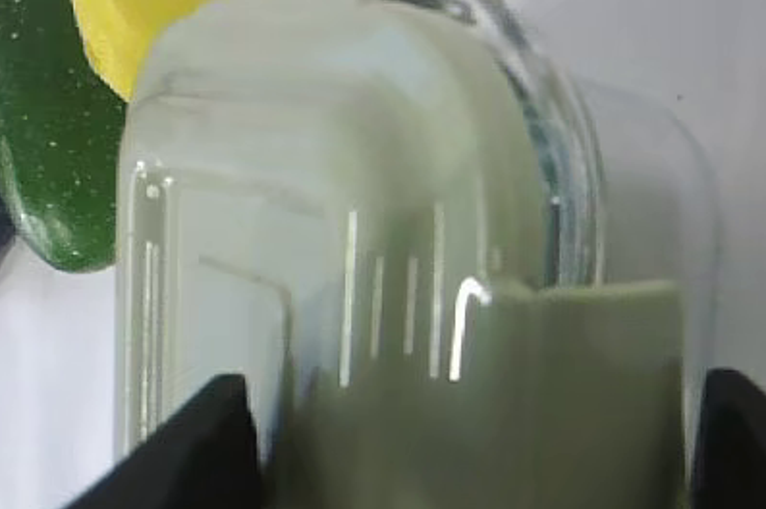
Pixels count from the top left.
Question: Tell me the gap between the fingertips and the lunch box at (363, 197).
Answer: roughly 1.4 in

